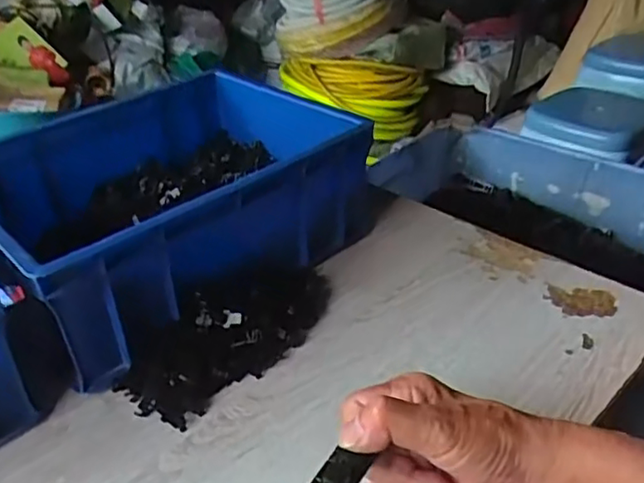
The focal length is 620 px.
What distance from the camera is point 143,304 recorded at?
1.589ft

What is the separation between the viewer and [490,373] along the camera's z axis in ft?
1.617

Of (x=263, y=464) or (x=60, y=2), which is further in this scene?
(x=60, y=2)

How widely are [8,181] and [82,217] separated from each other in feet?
0.286

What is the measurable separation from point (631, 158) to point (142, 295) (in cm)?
146.1

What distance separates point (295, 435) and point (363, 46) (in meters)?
1.723

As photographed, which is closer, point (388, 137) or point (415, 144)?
point (415, 144)

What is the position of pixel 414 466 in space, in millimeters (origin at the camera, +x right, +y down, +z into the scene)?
(54, 132, 366)

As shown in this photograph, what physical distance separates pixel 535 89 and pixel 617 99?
29.62 inches

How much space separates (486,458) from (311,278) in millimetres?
287

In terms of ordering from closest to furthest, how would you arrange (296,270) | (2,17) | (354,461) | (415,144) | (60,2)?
(354,461), (296,270), (415,144), (2,17), (60,2)

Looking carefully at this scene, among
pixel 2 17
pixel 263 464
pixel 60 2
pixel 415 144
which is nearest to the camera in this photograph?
pixel 263 464

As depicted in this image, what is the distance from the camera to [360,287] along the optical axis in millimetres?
587

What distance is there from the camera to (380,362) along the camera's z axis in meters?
0.507

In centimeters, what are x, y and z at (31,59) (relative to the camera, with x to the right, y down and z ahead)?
(-87.3, -54.7, 185.8)

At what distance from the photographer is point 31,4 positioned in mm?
2055

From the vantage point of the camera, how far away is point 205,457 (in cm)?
44.0

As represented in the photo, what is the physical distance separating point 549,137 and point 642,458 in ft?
4.510

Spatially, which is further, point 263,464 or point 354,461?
point 263,464

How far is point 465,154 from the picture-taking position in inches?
40.07

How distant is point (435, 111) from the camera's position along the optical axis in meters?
2.346

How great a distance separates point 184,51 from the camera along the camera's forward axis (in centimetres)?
232.5

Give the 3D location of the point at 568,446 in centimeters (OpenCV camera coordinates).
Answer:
(13.2, 11.0, 33.6)
